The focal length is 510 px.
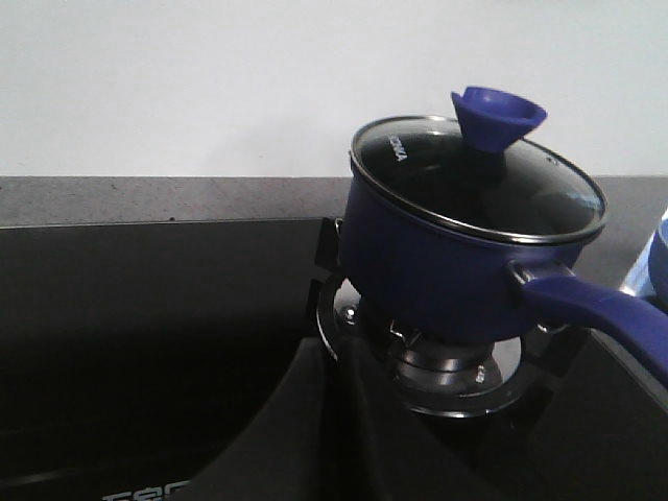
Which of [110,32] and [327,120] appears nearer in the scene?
[110,32]

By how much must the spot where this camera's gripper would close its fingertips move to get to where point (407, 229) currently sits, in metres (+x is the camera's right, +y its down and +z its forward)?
(0.042, -0.033, 0.175)

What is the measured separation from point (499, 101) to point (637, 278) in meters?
0.32

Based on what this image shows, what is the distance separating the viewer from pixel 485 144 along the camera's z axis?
1.029 feet

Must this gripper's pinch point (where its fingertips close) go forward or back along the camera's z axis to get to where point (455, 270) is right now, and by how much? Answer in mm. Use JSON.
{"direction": "forward", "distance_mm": 170}

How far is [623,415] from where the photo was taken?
1.224 feet

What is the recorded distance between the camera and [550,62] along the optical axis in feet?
2.04

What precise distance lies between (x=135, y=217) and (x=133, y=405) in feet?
0.70

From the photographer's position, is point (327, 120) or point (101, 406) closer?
point (101, 406)

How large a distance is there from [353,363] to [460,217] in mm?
190

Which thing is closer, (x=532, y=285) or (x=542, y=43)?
(x=532, y=285)

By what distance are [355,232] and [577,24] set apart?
1.461 feet

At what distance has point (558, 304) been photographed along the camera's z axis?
0.24 metres

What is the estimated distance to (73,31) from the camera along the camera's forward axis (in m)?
0.46

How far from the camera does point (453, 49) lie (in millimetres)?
576

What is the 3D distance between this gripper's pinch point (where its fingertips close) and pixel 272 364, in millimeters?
263

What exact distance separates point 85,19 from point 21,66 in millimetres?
71

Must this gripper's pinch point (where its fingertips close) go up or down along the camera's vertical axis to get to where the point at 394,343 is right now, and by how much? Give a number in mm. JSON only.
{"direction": "down", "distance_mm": 44}

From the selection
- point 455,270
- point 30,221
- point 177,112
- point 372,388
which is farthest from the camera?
point 177,112

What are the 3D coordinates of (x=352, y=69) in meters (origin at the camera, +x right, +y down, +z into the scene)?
(0.019, -0.172, 0.553)

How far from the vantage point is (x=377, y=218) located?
31.0 cm

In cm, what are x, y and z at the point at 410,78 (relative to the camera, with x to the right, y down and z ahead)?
(8.5, -17.0, 58.0)

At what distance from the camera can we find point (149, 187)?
0.54 meters

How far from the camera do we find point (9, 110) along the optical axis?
1.563 feet

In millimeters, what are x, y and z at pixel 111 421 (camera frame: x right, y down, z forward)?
(-135, 115, 314)

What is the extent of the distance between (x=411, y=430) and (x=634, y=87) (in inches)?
29.36

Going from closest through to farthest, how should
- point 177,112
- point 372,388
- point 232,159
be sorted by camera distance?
point 372,388, point 177,112, point 232,159
